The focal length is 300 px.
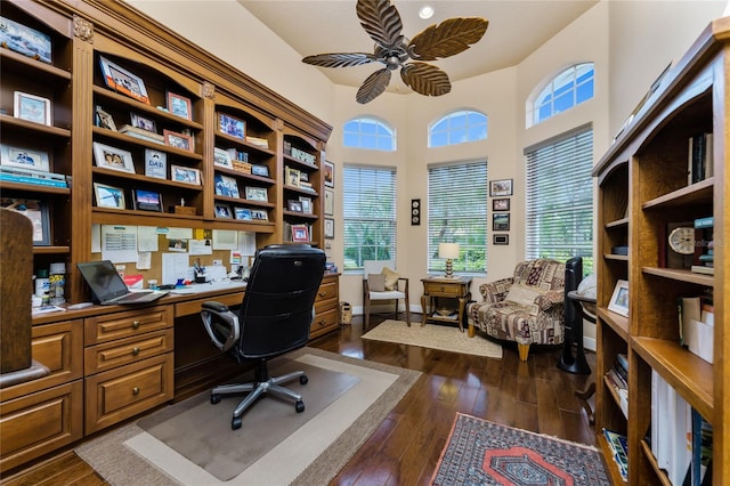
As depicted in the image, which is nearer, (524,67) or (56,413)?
(56,413)

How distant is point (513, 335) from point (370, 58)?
9.30 ft

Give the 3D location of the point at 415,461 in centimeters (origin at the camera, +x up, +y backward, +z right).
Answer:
(-113, -154, 26)

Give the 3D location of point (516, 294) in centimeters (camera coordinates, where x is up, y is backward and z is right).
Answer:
(-61, -351, 178)

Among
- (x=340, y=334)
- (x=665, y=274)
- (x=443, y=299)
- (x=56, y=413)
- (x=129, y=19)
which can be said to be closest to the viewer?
(x=665, y=274)

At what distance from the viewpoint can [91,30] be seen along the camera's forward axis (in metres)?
1.84

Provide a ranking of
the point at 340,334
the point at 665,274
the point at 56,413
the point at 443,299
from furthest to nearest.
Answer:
1. the point at 443,299
2. the point at 340,334
3. the point at 56,413
4. the point at 665,274

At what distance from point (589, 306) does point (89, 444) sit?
3319 millimetres

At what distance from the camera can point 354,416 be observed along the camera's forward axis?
1.92 meters

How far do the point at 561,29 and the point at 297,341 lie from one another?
4334 millimetres

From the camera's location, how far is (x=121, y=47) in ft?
6.57

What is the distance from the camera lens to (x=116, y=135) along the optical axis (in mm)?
1979

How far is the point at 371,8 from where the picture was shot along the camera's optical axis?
1852 mm

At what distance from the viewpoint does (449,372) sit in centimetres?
261

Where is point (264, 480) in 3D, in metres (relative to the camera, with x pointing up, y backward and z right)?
(-1.12, -1.40, -0.47)

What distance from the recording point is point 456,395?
2221 mm

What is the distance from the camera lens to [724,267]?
2.10 feet

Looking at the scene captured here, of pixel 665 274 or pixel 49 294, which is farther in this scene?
pixel 49 294

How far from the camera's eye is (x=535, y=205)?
389cm

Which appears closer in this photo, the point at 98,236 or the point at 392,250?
the point at 98,236

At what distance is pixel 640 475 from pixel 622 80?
10.1ft

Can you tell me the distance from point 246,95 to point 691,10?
3204 mm

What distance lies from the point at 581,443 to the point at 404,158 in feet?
13.4
